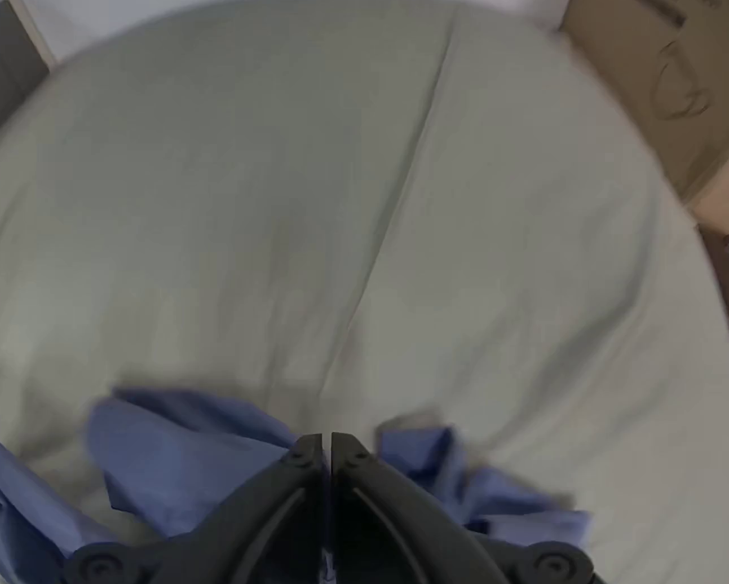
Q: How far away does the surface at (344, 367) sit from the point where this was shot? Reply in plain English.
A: It's roughly 190 millimeters from the lens.
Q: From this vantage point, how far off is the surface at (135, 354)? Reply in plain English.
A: 186 millimeters from the camera.
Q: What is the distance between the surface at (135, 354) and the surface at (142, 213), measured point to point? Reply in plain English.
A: 132 millimeters
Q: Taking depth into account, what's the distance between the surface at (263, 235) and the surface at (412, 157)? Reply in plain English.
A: 145 millimeters or so.
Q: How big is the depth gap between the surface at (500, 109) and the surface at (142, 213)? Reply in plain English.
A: 73 millimeters.
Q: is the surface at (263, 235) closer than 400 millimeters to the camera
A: Yes
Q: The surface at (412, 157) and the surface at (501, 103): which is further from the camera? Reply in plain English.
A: The surface at (501, 103) is farther.
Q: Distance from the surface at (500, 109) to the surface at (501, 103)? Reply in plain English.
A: Around 16 millimeters.
